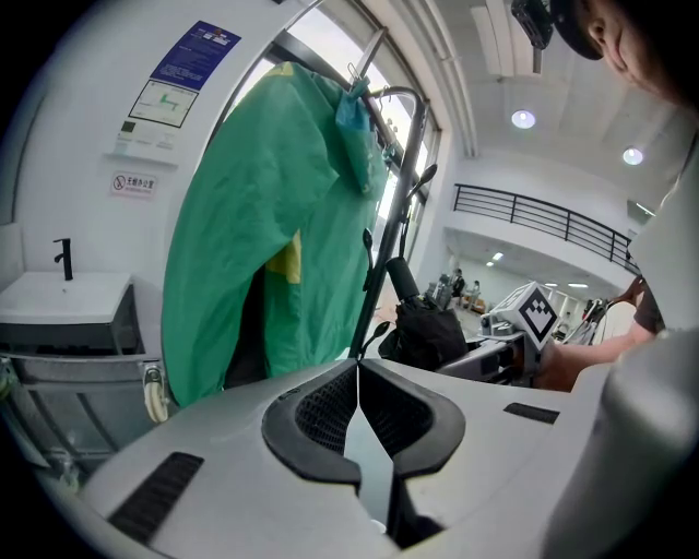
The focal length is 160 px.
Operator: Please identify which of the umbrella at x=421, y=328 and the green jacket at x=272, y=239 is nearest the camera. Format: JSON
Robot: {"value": "green jacket"}
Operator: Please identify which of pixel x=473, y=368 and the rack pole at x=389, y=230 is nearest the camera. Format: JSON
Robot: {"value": "pixel x=473, y=368"}
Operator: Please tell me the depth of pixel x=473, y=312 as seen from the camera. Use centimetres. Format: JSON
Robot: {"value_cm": 395.1}
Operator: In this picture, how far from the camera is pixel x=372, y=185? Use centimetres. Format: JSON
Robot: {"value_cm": 33.0}
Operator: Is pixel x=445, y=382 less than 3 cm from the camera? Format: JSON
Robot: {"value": false}
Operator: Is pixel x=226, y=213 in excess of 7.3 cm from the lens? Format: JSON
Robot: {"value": true}
